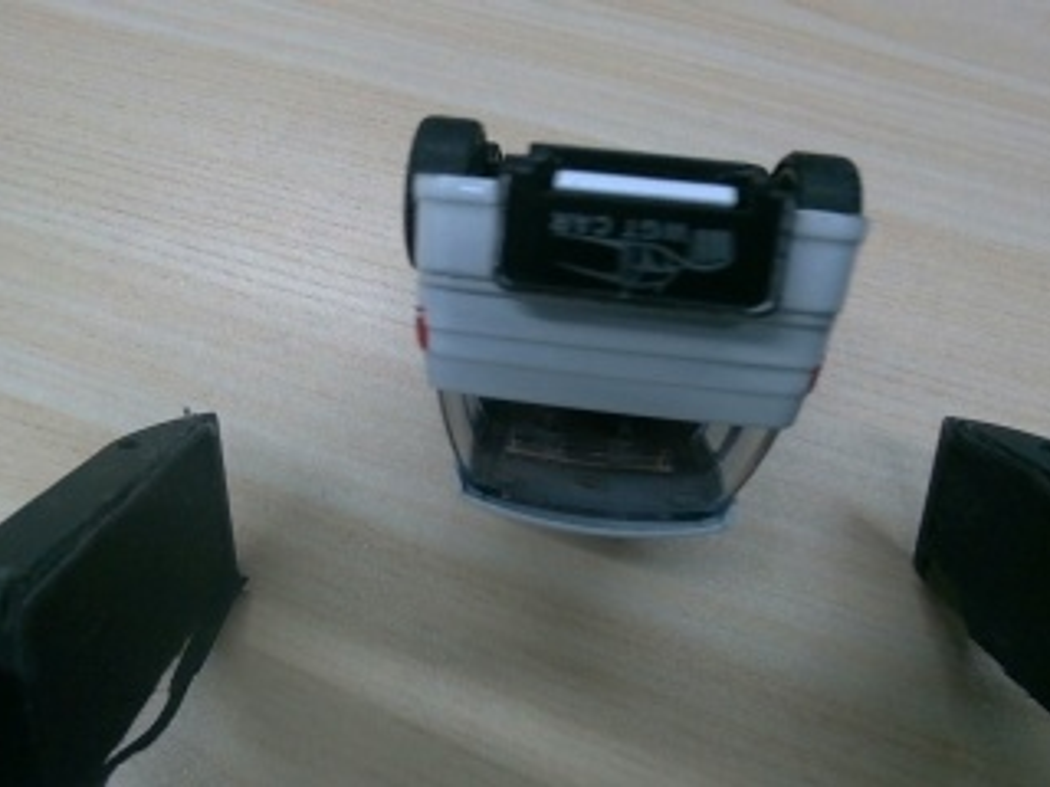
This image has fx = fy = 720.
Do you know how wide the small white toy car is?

roughly 35 mm

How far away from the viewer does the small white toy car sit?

roughly 59 mm

